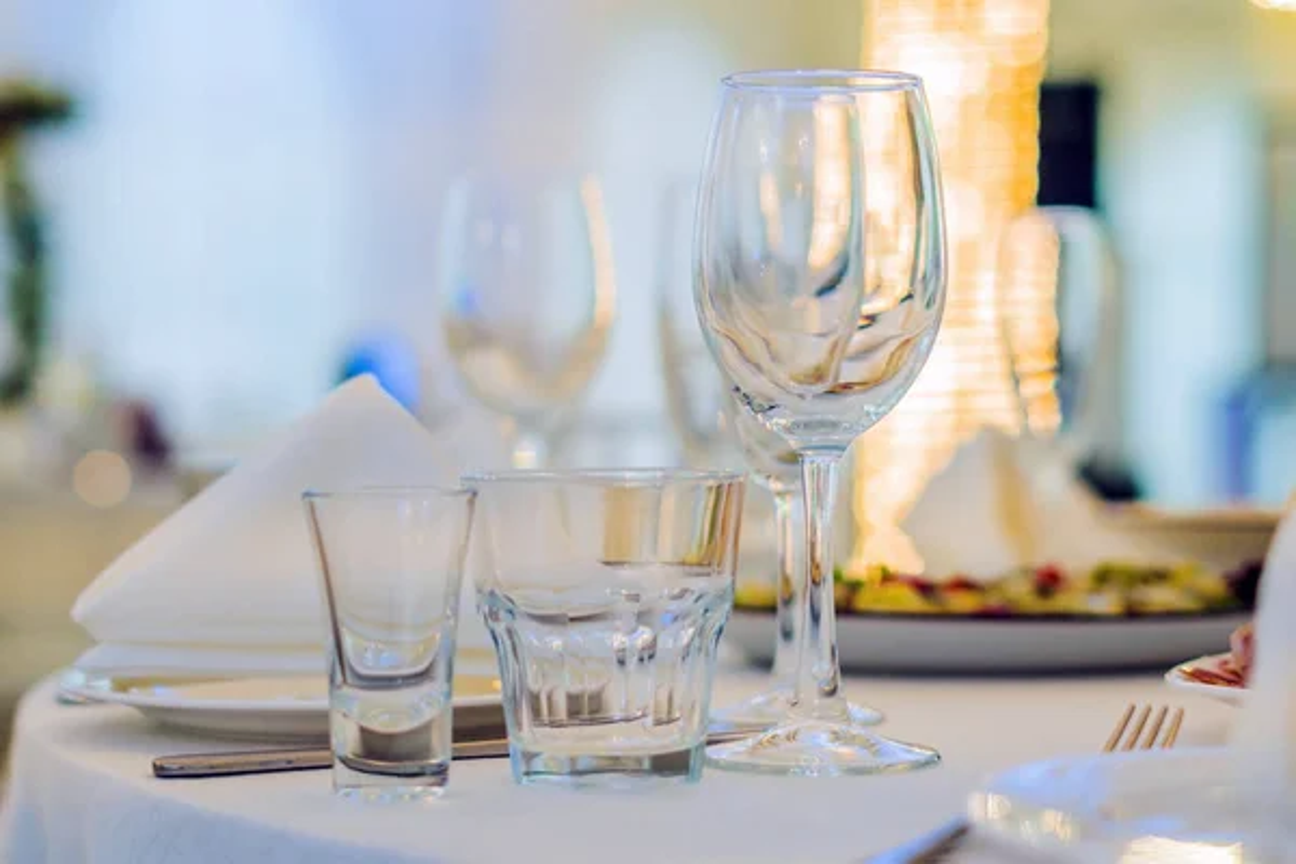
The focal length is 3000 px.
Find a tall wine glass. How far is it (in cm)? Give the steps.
Pixel: (824, 325)
Opposite edges: (817, 772), (824, 72)
Size in pixels = √((824 - 817)² + (772 - 72)²) = 700 px
Physical size ≈ 22.1 cm
Depth = focal length · physical size / size in pixels = 3000 · 22.1 / 700 = 94.7 cm
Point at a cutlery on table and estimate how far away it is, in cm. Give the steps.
Pixel: (318, 757)
Opposite edges: (154, 770), (750, 735)
Size in pixels = √((750 - 154)² + (770 - 735)²) = 597 px
Physical size ≈ 18.7 cm
Depth = focal length · physical size / size in pixels = 3000 · 18.7 / 597 = 94.0 cm
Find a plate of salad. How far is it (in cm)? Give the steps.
Pixel: (1020, 618)
Opposite edges: (726, 627), (1253, 605)
Size in pixels = √((1253 - 726)² + (627 - 605)²) = 527 px
Physical size ≈ 21.2 cm
Depth = focal length · physical size / size in pixels = 3000 · 21.2 / 527 = 120.7 cm
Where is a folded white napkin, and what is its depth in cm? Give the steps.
Pixel: (249, 549)
Opposite edges: (85, 670), (409, 415)
Size in pixels = √((409 - 85)² + (670 - 415)²) = 412 px
Physical size ≈ 14.4 cm
Depth = focal length · physical size / size in pixels = 3000 · 14.4 / 412 = 104.9 cm
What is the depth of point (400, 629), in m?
0.884
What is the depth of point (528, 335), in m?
1.491
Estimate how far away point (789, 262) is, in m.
0.940
